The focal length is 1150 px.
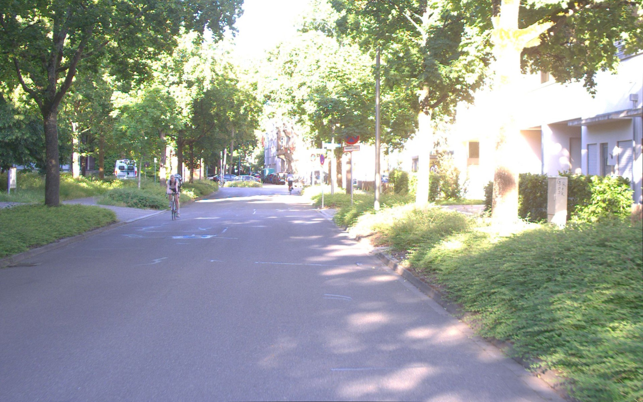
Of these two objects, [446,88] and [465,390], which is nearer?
[465,390]

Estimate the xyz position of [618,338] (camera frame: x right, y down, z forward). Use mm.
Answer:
(2092, 986, 8030)

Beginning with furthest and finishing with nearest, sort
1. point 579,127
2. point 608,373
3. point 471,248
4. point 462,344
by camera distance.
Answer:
point 579,127 > point 471,248 > point 462,344 > point 608,373

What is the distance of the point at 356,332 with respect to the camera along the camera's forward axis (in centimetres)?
1118

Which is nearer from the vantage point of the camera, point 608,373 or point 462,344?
point 608,373

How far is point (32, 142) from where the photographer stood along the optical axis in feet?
168

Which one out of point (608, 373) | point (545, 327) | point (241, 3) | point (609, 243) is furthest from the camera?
point (241, 3)

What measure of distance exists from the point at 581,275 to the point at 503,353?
1064 mm

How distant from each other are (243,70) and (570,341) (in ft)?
217

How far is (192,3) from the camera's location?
3064cm

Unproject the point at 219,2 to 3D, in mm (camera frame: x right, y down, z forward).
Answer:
(-2755, -5341, 31754)

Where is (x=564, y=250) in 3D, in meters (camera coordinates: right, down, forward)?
(2.42, 0.52, 11.32)

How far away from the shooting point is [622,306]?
379 inches

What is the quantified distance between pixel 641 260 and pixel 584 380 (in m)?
2.59

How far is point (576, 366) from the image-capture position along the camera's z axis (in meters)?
8.75

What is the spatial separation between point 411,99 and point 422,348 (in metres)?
23.7

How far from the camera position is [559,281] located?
10.7 m

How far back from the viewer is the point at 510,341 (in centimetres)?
1058

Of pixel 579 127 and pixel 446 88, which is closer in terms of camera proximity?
pixel 446 88

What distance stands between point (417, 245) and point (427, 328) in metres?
10.9

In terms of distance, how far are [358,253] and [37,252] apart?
6334mm

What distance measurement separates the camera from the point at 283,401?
7.79 metres

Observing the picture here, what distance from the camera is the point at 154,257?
2058 centimetres
